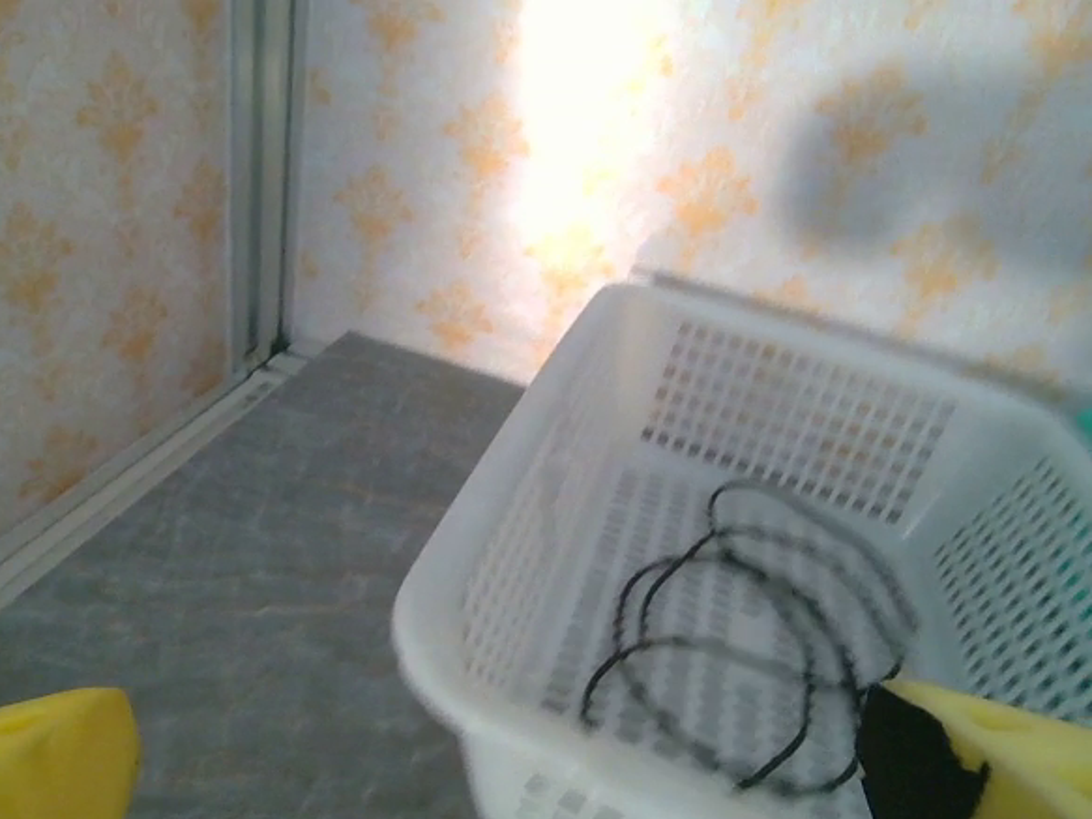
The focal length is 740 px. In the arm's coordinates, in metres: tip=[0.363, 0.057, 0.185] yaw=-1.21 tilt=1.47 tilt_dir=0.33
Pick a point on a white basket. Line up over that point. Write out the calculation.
White basket: pixel (673, 394)
Where the gripper would land: below the picture
Error right in the picture ~ 0.139 m
Error up in the picture ~ 0.352 m
Picture right, in the arm's axes = (cos(yaw), sin(yaw)) = (cos(-1.21), sin(-1.21)) = (0.353, -0.936)
Picture up, in the arm's axes = (-sin(yaw), cos(yaw)) = (0.936, 0.353)
Move = error right * picture right + error up * picture up = 0.139 * (0.353, -0.936) + 0.352 * (0.936, 0.353) = (0.379, -0.006) m
Target = tip + move = (0.363, 0.057) + (0.379, -0.006) = (0.742, 0.051) m
Distance to move = sqrt(0.379**2 + (-0.006)**2) = 0.379 m
Lined up already (within 0.02 m)? 0.379 >= 0.02, so no
